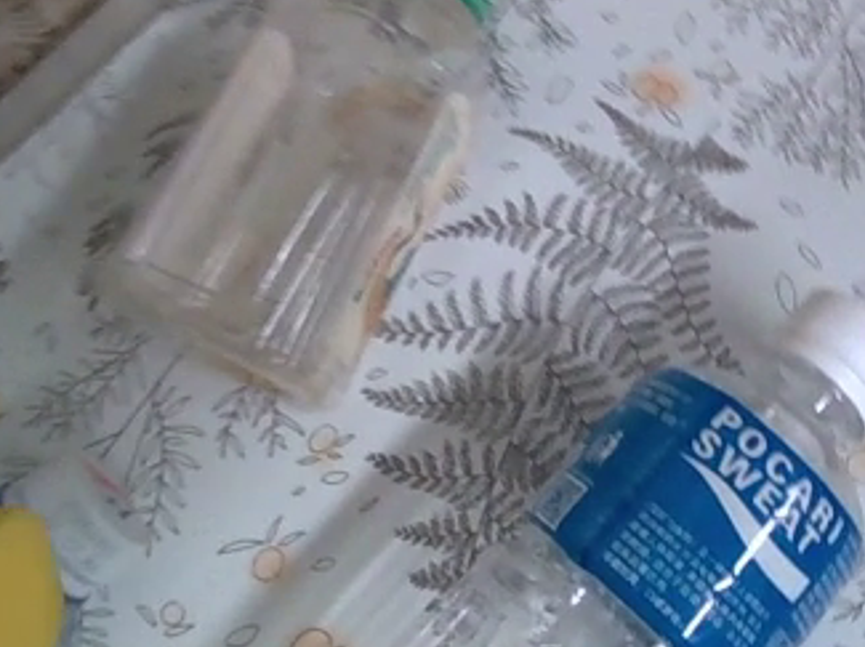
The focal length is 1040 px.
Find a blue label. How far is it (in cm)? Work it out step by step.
Pixel: (695, 517)
Edges: (599, 424), (810, 627)
Apparent size = √((810 - 599)² + (627 - 424)²) = 293 px
Actual size ≈ 5.9 cm
Distance = focal length × actual size / apparent size = 1040 × 5.9 / 293 = 20.9 cm
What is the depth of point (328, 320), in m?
0.25
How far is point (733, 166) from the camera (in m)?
0.31
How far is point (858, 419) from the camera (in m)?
0.24
